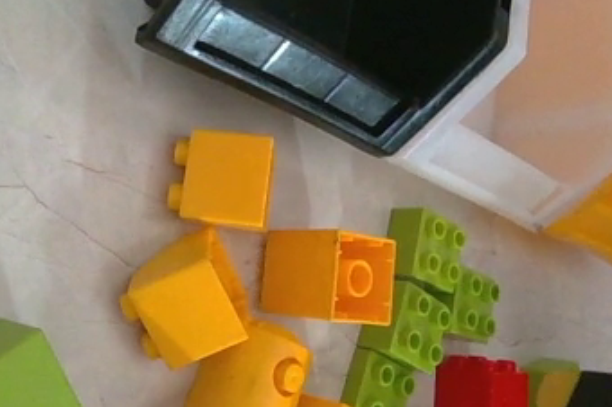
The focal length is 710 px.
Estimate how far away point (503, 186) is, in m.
0.327
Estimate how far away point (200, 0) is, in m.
0.215
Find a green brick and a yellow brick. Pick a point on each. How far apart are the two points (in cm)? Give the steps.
Green brick: at (9, 388), depth ≈ 18.0 cm
Yellow brick: at (330, 274), depth ≈ 24.6 cm
Gap in the image plane ≈ 8.9 cm
Depth gap = 24.6 - 18.0 = 6.6 cm
Total distance = sqrt(gap in the image plane^2 + depth gap^2) = sqrt(8.9^2 + 6.6^2) = 11.1 cm
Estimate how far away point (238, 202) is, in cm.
24.0
